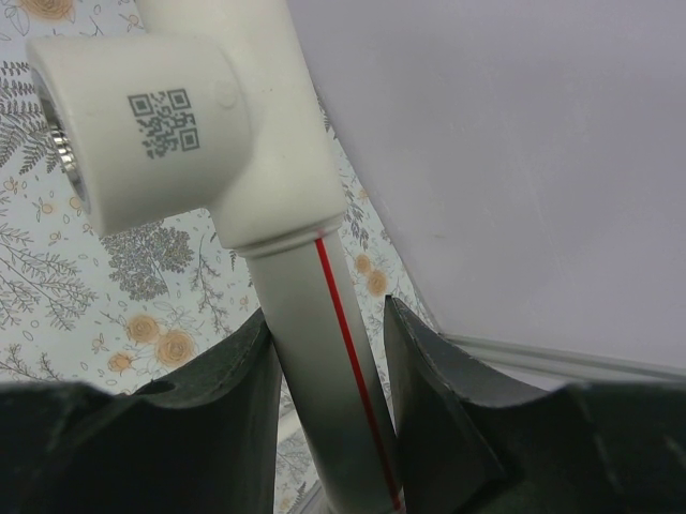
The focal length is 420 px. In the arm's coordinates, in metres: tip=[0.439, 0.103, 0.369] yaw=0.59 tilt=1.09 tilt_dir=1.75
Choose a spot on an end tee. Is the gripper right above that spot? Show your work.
End tee: at (160, 118)
Where the gripper would land: (121, 294)
Error right in the picture ≈ -0.072 m, after correcting for the viewing angle (in raw pixels, the point is right of the landing spot)
Error up in the picture ≈ 0.038 m
Picture right, in the arm's axes = (cos(yaw), sin(yaw)) = (cos(0.59), sin(0.59)) = (0.831, 0.556)
Picture up, in the arm's axes = (-sin(yaw), cos(yaw)) = (-0.556, 0.831)
Move = error right × picture right + error up × picture up = -0.072 × (0.831, 0.556) + 0.038 × (-0.556, 0.831) = (-0.081, -0.008) m
Goal = tip + move = (0.439, 0.103) + (-0.081, -0.008) = (0.358, 0.095) m
Distance to move = √((-0.081)² + (-0.008)²) = 0.081 m
Lined up (within 0.02 m)? 0.081 ≥ 0.02, so no
